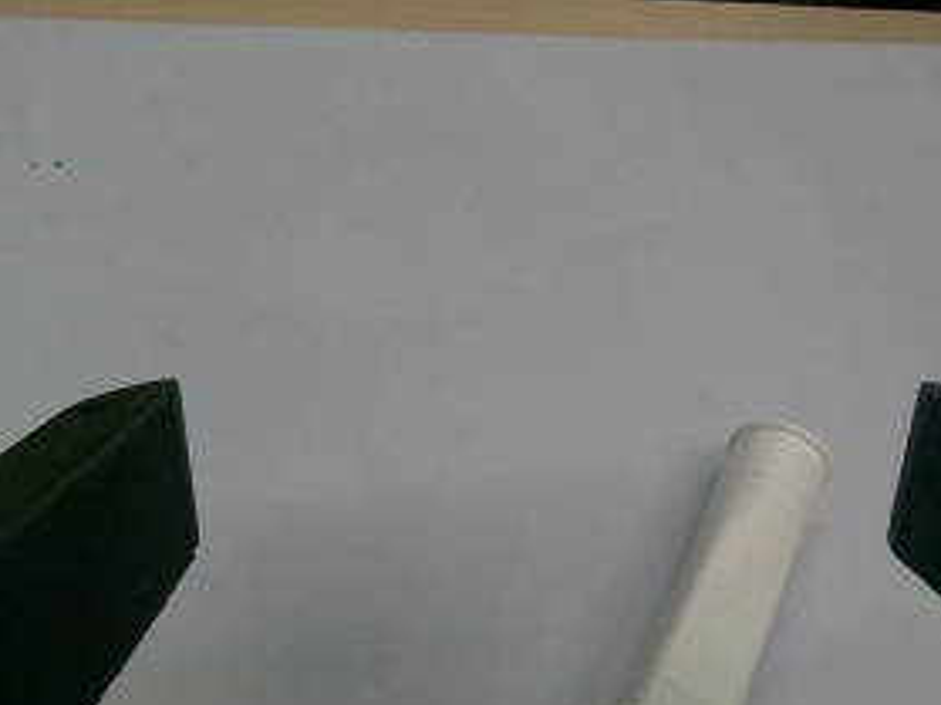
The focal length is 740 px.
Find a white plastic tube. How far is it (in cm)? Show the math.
Position in the image: (723, 602)
Edge pixels: (679, 587), (774, 623)
Size in the image = sqrt((774 - 679)**2 + (623 - 587)**2) = 102 px
Actual size ~ 2.2 cm
Depth = focal length * actual size / size in the image = 740 * 2.2 / 102 = 16.0 cm
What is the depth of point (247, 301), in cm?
21.7
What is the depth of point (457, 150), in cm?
28.1
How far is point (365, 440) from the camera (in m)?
0.194
